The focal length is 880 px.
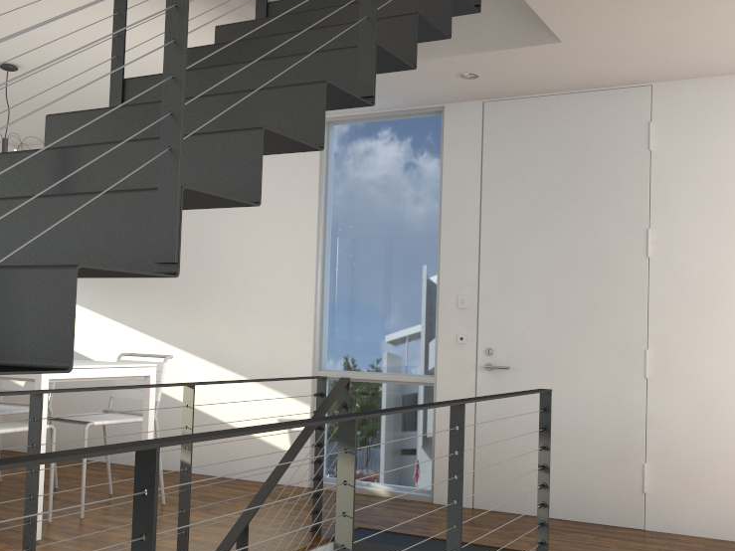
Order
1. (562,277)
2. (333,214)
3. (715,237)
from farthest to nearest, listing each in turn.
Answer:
1. (333,214)
2. (562,277)
3. (715,237)

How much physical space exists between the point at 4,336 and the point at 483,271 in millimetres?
3487

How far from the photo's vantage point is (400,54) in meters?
2.55

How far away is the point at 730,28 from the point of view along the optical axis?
360cm

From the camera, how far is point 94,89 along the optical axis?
4860mm

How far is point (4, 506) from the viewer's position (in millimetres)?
4357

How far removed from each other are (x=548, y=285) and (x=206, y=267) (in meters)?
2.23

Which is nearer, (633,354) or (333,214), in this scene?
(633,354)

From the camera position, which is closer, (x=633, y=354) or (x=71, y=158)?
(x=71, y=158)

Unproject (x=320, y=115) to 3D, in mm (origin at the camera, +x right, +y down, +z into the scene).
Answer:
(-109, -374, 2077)

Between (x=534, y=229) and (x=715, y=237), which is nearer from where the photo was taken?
(x=715, y=237)

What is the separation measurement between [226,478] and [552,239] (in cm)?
245

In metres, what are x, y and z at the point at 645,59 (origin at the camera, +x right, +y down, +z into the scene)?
(1.27, -0.99, 4.03)

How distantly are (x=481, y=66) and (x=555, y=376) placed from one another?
160cm

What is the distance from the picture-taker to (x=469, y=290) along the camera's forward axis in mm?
4756

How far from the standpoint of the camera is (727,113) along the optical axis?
421 centimetres

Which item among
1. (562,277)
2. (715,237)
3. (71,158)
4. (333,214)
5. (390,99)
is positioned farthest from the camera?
(333,214)

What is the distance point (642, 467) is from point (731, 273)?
1.03m

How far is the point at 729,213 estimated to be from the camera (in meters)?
4.17

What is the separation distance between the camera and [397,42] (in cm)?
256

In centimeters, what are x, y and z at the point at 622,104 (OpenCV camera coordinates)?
(128, -86, 444)

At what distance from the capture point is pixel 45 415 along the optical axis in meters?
3.69

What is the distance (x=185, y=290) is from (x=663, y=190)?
9.83ft
